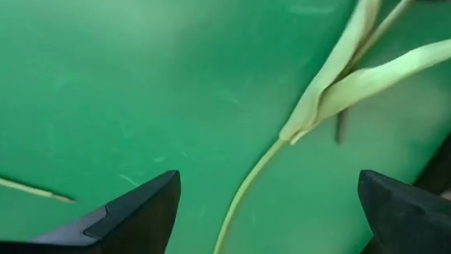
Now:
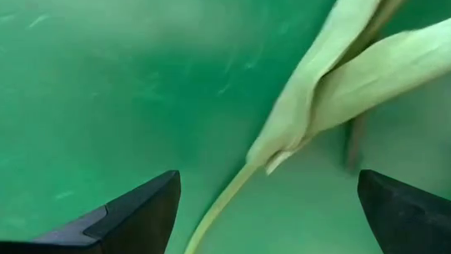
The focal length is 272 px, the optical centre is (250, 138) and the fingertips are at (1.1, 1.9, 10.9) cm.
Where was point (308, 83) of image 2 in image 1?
[315, 93]
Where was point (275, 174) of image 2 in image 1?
[296, 145]
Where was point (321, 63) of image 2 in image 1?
[323, 83]
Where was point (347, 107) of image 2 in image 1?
[337, 105]
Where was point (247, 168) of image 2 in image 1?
[278, 142]
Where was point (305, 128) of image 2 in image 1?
[314, 117]
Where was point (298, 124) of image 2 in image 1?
[310, 115]
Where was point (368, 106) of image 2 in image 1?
[349, 105]
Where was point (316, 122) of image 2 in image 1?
[321, 114]
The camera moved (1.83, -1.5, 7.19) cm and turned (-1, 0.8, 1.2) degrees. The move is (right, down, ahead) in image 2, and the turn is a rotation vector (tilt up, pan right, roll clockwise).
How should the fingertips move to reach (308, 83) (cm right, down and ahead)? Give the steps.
Match in image 1: (315, 93)
Lens distortion: small
Corrected for the turn = (315, 93) rotated by (1, -0.8, -1.2) degrees = (310, 87)
Disparity in y = 87 − 83 = 4 px, too small to triangulate
Depth by eye ≈ 9.3 cm
Right of the camera = (x − centre x) × depth / focal length = (308 − 250) × 9.3 / 272 = 2.0 cm
Down from the camera = (y − centre y) × depth / focal length = (83 − 138) × 9.3 / 272 = -1.9 cm
Offset = (right, down, depth) − fingertips = (2.0, -1.9, 9.3) − (1.1, 1.9, 10.9) = (0.9, -3.8, -1.6) cm
Is that point where the fingertips would close? no
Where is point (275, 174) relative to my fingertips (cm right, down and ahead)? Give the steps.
Match in image 1: (296, 145)
Lens distortion: small
Corrected for the turn = (296, 145) rotated by (1, -0.8, -1.2) degrees = (292, 139)
Disparity in y = 139 − 174 = -35 px
Pixels from centre = 139 − 138 = 1 px
Depth = (focal length × move down − pixels from centre × move ahead) / disparity = (272 × (-1.5) − 1 × 7.19) / (-35) = (-408 − 7.19) / (-35) = -415.19 / (-35) = 11.9 cm
Right of the camera = (x − centre x) × depth / focal length = (275 − 250) × 11.9 / 272 = 1.1 cm
Down from the camera = (y − centre y) × depth / focal length = (174 − 138) × 11.9 / 272 = 1.6 cm
Offset = (right, down, depth) − fingertips = (1.1, 1.6, 11.9) − (1.1, 1.9, 10.9) = (0.0, -0.3, 1.0) cm
Is that point where the fingertips would close? maybe
